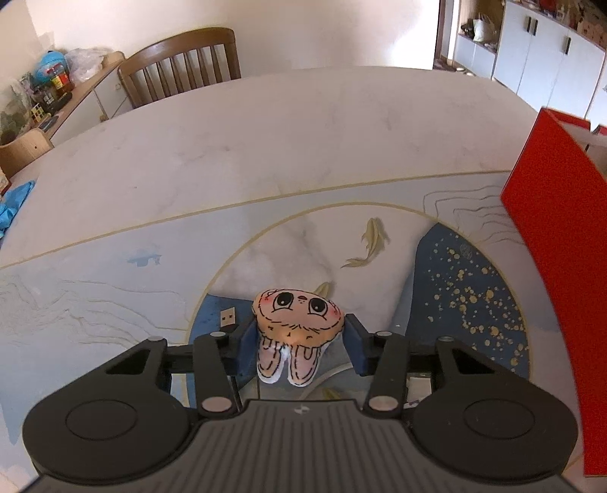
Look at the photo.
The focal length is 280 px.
depth of the spot at [237, 348]
[1] 57 mm
[2] 100 mm
2

Camera-to-spot at [165, 223] range?
[1] 248 mm
[2] 535 mm
1

dist the spot at [237, 348] to the spot at [165, 223]?
[1] 412 mm
[2] 601 mm
[3] 282 mm
[4] 193 mm
4

